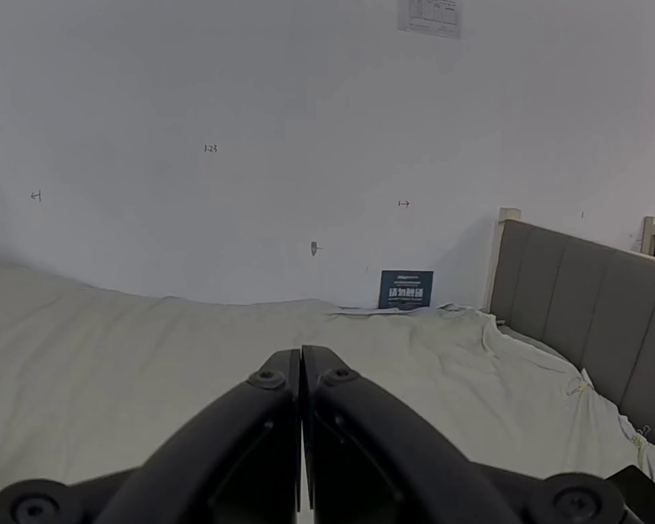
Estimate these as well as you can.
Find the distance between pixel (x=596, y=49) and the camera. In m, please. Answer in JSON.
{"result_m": 1.102}
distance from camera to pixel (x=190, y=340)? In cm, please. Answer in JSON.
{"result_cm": 86.2}
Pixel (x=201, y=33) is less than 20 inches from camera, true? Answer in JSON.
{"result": false}
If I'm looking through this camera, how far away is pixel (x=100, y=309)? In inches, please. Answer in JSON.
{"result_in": 36.7}
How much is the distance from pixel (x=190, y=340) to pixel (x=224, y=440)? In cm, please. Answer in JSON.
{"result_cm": 86.2}
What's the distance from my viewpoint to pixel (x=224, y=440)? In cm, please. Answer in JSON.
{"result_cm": 6.9}
